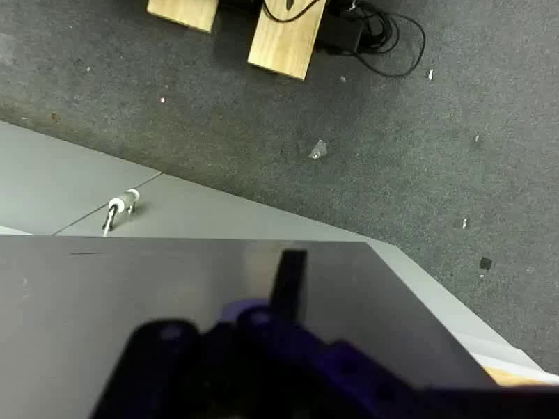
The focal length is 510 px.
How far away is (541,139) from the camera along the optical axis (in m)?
1.357

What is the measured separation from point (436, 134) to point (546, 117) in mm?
318

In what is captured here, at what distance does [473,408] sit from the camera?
8.8cm

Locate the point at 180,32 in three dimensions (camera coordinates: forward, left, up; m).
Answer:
(1.269, 0.231, 0.421)

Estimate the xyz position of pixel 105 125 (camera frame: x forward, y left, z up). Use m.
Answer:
(1.296, 0.414, 0.201)

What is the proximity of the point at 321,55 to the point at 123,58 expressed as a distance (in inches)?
18.66

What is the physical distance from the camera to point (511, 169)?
1.367 metres

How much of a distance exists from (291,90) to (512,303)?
0.880 metres

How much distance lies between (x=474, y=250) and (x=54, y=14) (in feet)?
3.973

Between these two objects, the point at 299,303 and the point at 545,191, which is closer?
the point at 299,303

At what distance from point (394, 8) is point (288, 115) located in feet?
1.249

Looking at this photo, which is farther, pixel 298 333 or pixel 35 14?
pixel 35 14

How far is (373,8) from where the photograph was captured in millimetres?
1265

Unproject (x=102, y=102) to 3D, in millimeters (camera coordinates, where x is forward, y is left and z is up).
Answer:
(1287, 417, 254)

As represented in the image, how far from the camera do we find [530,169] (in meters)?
1.370

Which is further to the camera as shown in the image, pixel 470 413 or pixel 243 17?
pixel 243 17

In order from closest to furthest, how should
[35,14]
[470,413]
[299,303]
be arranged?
[470,413] → [299,303] → [35,14]

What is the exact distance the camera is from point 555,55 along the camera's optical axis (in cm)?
132.0

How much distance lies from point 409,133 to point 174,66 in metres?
0.613

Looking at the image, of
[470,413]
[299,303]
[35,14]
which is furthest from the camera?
[35,14]

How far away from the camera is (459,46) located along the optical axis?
4.283 feet

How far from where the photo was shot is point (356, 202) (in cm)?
135.3

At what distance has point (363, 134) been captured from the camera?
1327 millimetres
